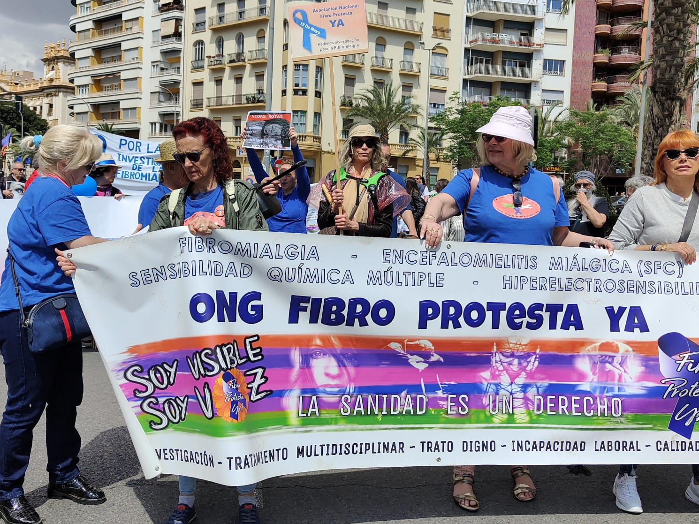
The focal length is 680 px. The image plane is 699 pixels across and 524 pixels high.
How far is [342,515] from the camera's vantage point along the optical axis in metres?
3.42

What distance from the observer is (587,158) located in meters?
52.8

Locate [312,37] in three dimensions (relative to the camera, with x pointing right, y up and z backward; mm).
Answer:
(-348, 2100, -6239)

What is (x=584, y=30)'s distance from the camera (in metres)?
57.4

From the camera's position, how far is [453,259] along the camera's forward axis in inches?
133

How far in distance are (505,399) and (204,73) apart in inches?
2228

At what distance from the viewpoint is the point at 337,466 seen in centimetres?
326

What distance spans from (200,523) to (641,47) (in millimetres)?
64093

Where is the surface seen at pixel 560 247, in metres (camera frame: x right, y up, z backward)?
(1.06, 0.07, -3.46)

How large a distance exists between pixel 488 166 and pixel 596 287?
835 millimetres

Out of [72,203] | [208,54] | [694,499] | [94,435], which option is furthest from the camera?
[208,54]

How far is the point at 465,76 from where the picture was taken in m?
56.5

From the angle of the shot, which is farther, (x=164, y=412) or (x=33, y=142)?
(x=33, y=142)

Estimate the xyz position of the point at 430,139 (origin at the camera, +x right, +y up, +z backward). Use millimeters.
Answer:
(6546, 9925, -54580)

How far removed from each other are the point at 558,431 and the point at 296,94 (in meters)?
49.3

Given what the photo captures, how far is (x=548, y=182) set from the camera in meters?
3.69

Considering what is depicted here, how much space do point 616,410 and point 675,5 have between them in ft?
27.4

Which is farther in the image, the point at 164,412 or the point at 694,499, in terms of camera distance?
the point at 694,499

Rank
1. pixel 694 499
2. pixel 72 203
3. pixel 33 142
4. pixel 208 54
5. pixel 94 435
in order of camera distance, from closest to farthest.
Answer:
pixel 72 203
pixel 694 499
pixel 94 435
pixel 33 142
pixel 208 54

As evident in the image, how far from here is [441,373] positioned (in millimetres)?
3403

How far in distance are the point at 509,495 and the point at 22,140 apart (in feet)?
18.5

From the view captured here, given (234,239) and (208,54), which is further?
(208,54)

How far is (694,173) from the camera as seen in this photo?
3.64 metres
